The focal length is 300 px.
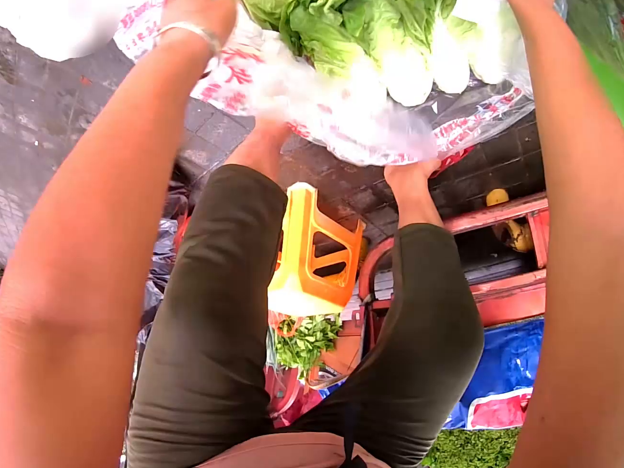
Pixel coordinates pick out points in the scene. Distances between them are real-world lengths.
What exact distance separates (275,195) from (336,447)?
33.5cm

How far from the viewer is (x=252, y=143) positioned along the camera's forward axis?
42.8 centimetres

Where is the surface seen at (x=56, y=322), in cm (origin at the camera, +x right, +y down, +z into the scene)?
(-11.9, 4.0, 9.5)

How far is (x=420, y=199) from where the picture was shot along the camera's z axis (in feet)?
1.774

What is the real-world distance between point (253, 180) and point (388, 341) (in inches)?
11.22

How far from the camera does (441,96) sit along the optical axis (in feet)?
1.520

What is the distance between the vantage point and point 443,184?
0.731 meters

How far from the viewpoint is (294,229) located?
0.753 meters

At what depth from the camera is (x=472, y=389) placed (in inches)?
19.34

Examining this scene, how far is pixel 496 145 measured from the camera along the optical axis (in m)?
0.592

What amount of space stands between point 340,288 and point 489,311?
0.402 metres

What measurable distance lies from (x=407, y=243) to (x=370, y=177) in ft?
1.095

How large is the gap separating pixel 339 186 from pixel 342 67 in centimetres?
39.3

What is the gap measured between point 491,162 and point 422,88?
321 millimetres

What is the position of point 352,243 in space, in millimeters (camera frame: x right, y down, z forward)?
(119, 28, 873)

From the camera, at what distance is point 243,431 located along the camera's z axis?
0.272 m

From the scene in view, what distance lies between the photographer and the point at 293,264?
724mm

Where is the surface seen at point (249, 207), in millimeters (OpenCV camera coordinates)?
(-77, -34, 360)
